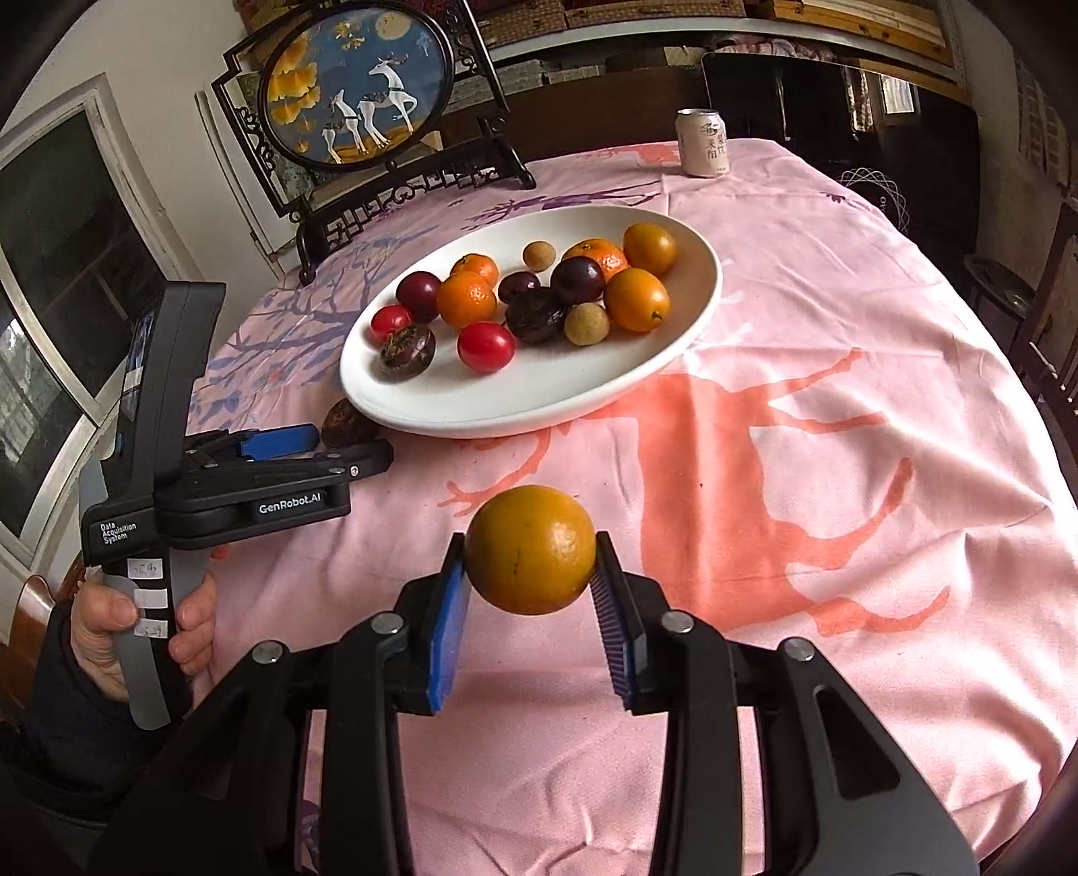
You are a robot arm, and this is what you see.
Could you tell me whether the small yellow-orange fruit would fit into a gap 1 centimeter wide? No
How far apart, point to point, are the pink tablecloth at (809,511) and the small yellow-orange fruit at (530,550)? Around 12.0 centimeters, point to point.
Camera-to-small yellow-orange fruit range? 10.1 centimeters from the camera.
